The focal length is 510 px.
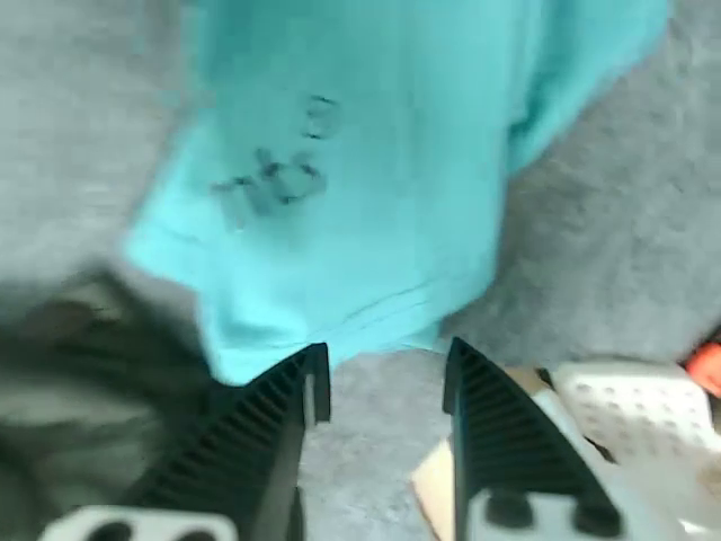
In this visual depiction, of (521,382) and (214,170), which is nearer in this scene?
(214,170)

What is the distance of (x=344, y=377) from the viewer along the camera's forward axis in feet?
0.71

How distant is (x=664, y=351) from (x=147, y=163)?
220 mm

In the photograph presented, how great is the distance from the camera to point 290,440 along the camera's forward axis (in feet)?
0.34

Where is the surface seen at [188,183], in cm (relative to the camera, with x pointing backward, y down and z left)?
(-17.3, -3.0, 5.8)

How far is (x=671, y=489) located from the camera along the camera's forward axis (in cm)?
23.2

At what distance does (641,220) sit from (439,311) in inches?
3.27

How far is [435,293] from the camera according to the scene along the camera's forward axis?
19.0 centimetres

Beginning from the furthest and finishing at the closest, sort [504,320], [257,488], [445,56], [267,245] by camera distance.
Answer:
1. [504,320]
2. [267,245]
3. [445,56]
4. [257,488]

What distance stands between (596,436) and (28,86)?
0.838 feet

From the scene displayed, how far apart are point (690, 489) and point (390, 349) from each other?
158mm

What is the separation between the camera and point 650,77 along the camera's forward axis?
169 mm

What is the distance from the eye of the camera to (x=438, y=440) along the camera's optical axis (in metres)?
0.23

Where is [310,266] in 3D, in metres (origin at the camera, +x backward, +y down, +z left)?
(-0.182, -0.002, 0.017)

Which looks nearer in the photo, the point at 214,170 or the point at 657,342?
the point at 214,170

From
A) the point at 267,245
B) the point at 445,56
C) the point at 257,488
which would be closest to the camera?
the point at 257,488

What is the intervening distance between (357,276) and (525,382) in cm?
9.3

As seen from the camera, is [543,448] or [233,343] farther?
[233,343]

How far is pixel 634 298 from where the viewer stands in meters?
0.21

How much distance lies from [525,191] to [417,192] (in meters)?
0.04

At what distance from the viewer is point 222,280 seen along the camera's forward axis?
18.5 cm

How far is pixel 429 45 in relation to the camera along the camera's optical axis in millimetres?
154

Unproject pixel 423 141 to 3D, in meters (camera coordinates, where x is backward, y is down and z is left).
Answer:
(-0.167, -0.043, -0.021)
